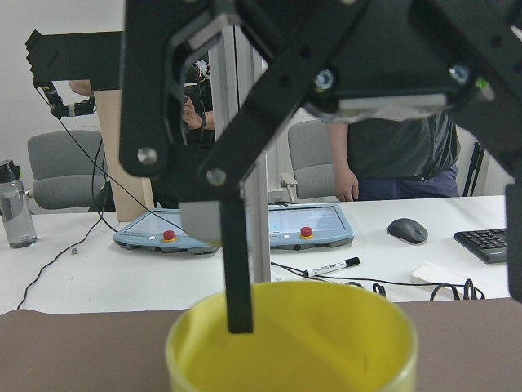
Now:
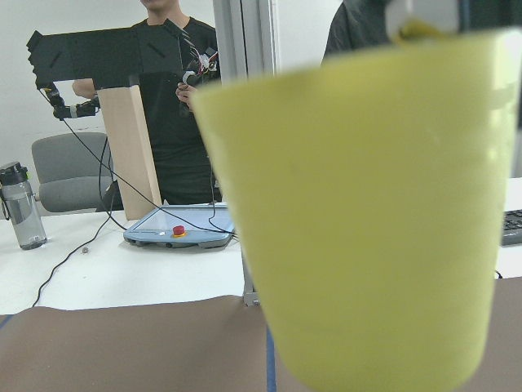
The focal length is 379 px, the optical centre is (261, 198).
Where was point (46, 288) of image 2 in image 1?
[33, 289]
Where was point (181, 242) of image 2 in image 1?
[171, 247]
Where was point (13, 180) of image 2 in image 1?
[5, 178]
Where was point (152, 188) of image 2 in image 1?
[145, 190]
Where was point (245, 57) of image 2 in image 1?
[236, 74]
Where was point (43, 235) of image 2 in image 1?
[33, 234]
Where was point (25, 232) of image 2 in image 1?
[15, 230]
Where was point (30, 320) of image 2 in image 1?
[14, 323]
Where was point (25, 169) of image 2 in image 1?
[18, 167]
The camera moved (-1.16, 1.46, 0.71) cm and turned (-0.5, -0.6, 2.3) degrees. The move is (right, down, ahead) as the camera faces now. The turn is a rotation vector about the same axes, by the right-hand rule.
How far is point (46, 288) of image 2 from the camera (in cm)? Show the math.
Match in image 1: (33, 289)
Lens distortion: small
Corrected for the turn = (33, 289) rotated by (0.5, 0.6, -2.3) degrees = (43, 294)
Parallax in y = 294 - 288 = 6 px, too small to triangulate
Depth ≈ 84.5 cm
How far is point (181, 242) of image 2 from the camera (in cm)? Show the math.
Match in image 1: (171, 247)
Lens distortion: small
Corrected for the turn = (171, 247) rotated by (0.5, 0.6, -2.3) degrees = (177, 247)
Parallax in y = 247 - 242 = 5 px, too small to triangulate
Depth ≈ 94.7 cm
